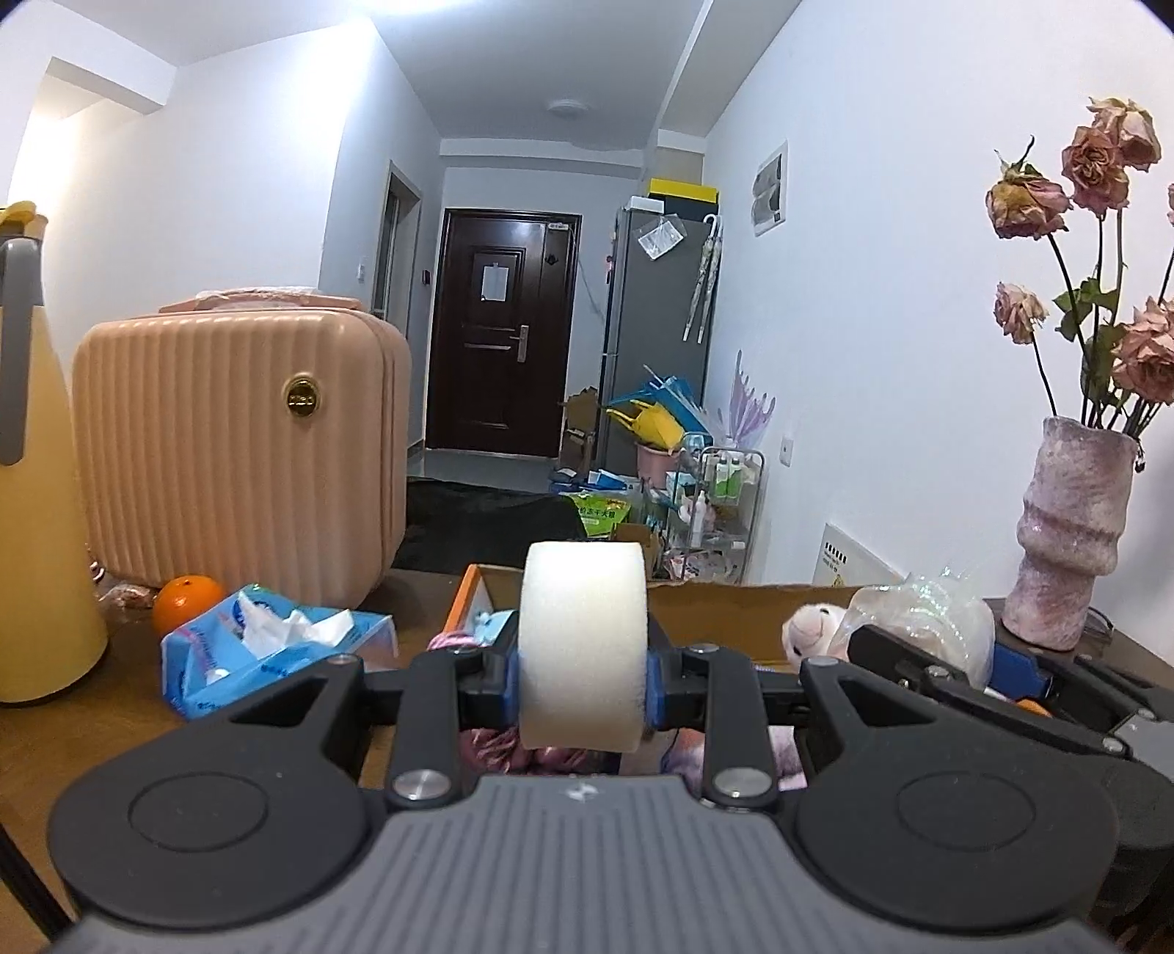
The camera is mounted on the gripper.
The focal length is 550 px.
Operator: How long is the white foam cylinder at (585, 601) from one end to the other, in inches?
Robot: around 2.0 inches
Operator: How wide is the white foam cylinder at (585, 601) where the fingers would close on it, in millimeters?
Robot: Around 29 millimeters across.
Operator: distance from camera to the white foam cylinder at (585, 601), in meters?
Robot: The depth is 0.124 meters.
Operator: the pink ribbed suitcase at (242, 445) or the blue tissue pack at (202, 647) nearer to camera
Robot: The blue tissue pack is closer.
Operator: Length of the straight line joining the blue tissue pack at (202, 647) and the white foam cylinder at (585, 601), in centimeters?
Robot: I'd say 26.9 centimeters.
